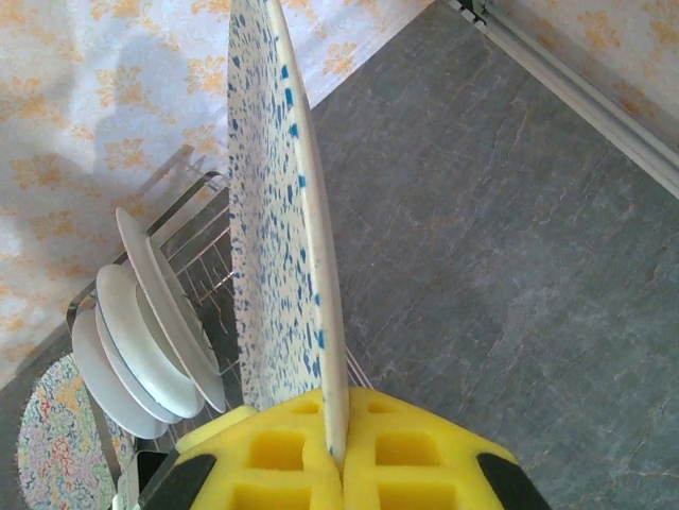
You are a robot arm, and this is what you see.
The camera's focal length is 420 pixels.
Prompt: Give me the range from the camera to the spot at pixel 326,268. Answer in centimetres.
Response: From the lens, the spot at pixel 326,268 is about 7.0 cm away.

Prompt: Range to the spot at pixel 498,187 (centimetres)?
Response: Relative to the camera, the spot at pixel 498,187 sits at a depth of 48.6 cm.

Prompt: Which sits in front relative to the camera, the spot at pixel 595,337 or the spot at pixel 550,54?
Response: Of the spot at pixel 595,337 and the spot at pixel 550,54, the lower depth value goes to the spot at pixel 595,337.

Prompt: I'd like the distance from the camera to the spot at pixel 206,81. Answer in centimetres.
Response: The z-distance from the camera to the spot at pixel 206,81 is 49.6 cm.

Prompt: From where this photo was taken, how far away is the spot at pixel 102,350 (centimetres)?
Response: From where the picture was taken, the spot at pixel 102,350 is about 45.8 cm away.

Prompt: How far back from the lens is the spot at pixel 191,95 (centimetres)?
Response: The z-distance from the camera to the spot at pixel 191,95 is 50.1 cm.

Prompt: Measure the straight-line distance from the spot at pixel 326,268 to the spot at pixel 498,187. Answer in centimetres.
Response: The direct distance between the spot at pixel 326,268 and the spot at pixel 498,187 works out to 46.2 cm.

